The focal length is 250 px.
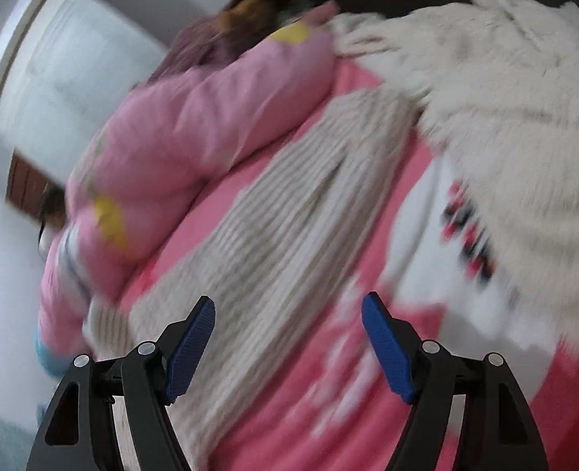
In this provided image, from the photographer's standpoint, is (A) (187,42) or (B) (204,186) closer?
(B) (204,186)

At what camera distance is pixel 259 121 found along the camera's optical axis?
0.32 meters

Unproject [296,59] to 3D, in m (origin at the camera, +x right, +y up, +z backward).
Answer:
(0.012, 0.255, -0.293)

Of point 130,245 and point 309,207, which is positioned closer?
point 309,207

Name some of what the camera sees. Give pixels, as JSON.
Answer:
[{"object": "fluffy white blanket", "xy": [511, 111]}]

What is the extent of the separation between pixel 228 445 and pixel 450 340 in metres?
0.20

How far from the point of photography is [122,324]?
28.2cm

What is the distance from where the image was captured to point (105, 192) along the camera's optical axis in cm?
37.0

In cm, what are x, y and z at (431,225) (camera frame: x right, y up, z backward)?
(10.6, 0.7, -16.5)

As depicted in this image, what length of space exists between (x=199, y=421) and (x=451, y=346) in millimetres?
217

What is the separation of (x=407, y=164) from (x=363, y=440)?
225 mm

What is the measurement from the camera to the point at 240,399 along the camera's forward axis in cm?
17.1

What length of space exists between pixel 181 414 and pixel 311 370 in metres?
0.15

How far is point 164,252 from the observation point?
1.483 feet

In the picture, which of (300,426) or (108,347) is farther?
(108,347)

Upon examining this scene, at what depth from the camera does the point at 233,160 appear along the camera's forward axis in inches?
14.59

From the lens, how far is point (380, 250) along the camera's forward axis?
0.610ft

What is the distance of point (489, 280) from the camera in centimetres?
11.6
